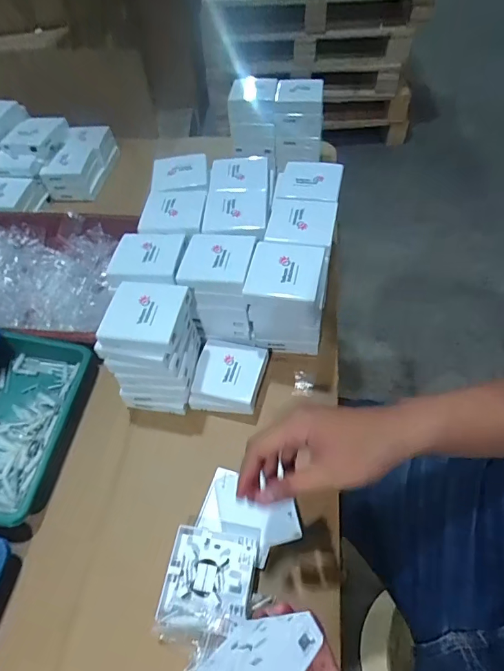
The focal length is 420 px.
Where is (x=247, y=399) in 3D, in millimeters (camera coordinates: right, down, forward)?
(-5, 80, 515)

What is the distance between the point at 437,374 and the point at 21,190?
131.5cm

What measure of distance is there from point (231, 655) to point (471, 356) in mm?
1351

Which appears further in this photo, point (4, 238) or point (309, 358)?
point (4, 238)

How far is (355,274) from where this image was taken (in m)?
1.665

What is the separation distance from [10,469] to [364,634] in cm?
92.3

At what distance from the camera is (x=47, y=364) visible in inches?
23.39

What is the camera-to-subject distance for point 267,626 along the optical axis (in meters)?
0.299

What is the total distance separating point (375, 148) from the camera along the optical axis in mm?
1819

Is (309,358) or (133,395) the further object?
(309,358)

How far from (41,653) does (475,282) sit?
180.2cm

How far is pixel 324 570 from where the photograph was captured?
427 mm

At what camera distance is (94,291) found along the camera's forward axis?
670 millimetres

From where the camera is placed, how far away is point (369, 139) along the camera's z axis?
2117 mm

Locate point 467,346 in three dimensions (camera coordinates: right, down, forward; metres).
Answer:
(0.724, 0.038, 1.395)

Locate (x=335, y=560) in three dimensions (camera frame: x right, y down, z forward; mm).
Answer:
(86, 233, 431)

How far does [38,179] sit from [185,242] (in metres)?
0.430

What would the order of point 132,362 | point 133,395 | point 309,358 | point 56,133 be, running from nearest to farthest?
point 132,362
point 133,395
point 309,358
point 56,133

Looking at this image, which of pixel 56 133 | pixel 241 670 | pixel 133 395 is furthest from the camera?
pixel 56 133

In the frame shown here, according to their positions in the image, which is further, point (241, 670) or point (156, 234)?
point (156, 234)

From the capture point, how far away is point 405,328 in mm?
1420

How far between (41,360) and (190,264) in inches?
10.74

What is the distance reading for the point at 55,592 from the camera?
1.687 feet
